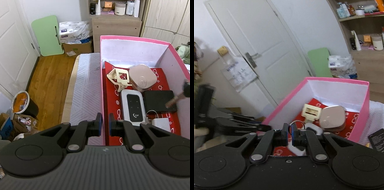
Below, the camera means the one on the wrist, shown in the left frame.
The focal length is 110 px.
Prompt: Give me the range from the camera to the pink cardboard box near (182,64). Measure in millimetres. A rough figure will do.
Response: 216

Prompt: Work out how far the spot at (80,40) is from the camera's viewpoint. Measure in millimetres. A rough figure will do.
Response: 1083

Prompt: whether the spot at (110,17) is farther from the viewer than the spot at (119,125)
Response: yes

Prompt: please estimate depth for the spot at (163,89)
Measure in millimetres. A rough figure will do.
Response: 282

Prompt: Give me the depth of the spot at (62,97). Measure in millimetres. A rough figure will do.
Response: 1056

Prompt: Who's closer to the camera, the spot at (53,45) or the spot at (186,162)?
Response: spot at (186,162)

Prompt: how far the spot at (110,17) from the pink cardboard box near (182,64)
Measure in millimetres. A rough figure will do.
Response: 777

